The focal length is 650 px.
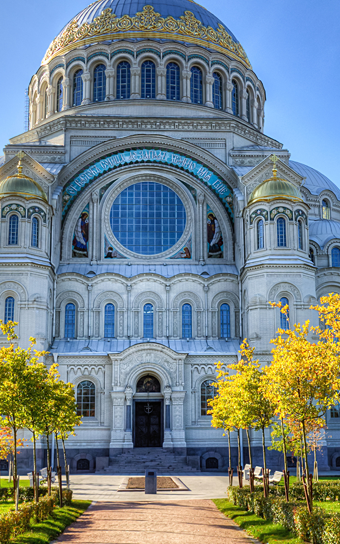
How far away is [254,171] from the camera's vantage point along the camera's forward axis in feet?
155

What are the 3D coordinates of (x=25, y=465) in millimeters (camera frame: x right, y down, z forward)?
(-8914, 11915, 39576)

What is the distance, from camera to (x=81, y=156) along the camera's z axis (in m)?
48.6

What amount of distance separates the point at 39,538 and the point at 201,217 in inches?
1360

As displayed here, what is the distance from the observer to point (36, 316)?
42.1 metres

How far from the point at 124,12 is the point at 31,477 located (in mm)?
42527

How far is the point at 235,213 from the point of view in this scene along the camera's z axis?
4817cm

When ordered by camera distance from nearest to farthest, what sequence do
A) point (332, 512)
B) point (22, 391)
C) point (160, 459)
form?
point (332, 512) < point (22, 391) < point (160, 459)

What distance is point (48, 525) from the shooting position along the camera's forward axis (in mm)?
18324

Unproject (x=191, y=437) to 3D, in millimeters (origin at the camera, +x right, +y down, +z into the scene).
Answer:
(1396, 10809, 42256)

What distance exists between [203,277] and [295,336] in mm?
27052

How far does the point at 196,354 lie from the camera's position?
43140 millimetres

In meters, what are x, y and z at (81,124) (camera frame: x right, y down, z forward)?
(-6.75, -11.18, 50.28)

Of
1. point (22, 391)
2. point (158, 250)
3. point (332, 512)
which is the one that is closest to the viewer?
point (332, 512)

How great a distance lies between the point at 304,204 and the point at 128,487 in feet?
80.9

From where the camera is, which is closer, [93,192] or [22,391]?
[22,391]

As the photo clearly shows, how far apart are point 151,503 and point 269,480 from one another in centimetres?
898

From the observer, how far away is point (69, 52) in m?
56.6

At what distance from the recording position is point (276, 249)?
43853 mm

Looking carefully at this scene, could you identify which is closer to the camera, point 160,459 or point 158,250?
point 160,459

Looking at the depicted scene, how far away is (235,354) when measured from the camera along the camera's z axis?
43.4 metres

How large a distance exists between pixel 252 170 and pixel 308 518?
113ft

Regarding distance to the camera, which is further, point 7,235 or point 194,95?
point 194,95
